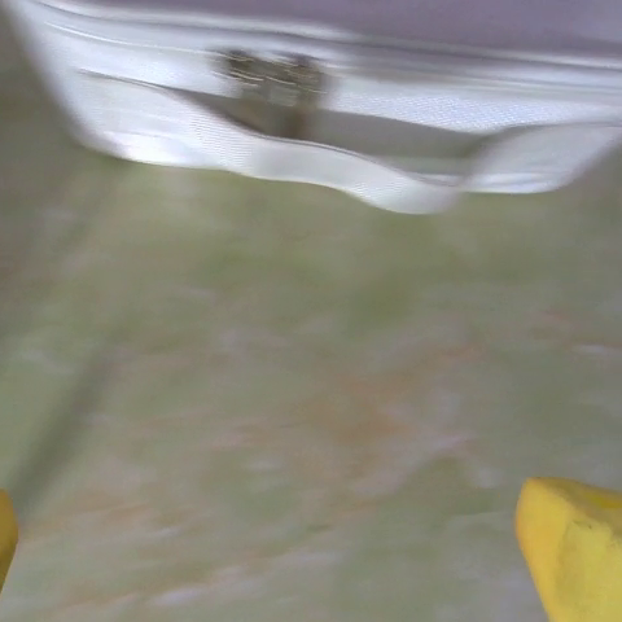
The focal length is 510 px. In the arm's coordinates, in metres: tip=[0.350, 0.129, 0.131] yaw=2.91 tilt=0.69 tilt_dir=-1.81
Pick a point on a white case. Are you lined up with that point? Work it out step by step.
White case: pixel (451, 97)
Going straight down, the gripper lands at: (263, 473)
Error right in the picture ~ 0.064 m
Error up in the picture ~ 0.118 m
Picture right, in the arm's axes = (cos(yaw), sin(yaw)) = (cos(2.91), sin(2.91)) = (-0.973, 0.230)
Picture up, in the arm's axes = (-sin(yaw), cos(yaw)) = (-0.230, -0.973)
Move = error right * picture right + error up * picture up = 0.064 * (-0.973, 0.230) + 0.118 * (-0.230, -0.973) = (-0.089, -0.100) m
Goal = tip + move = (0.350, 0.129) + (-0.089, -0.100) = (0.261, 0.029) m
Length of the move = sqrt((-0.089)**2 + (-0.100)**2) = 0.134 m
Lined up (within 0.02 m)? 0.134 >= 0.02, so no
